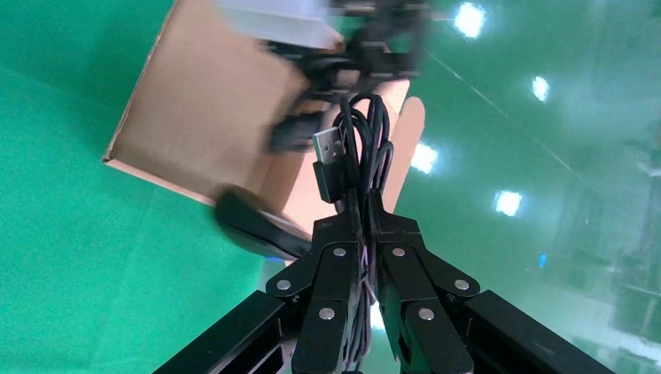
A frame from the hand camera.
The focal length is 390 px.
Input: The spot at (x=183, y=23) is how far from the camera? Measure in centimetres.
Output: around 40.8 cm
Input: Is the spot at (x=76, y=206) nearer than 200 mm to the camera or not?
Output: no
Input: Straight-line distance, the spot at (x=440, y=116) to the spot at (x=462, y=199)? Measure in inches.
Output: around 6.5 in
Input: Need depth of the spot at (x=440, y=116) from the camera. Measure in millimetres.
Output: around 667 mm
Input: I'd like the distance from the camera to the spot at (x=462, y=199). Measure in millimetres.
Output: around 720 mm
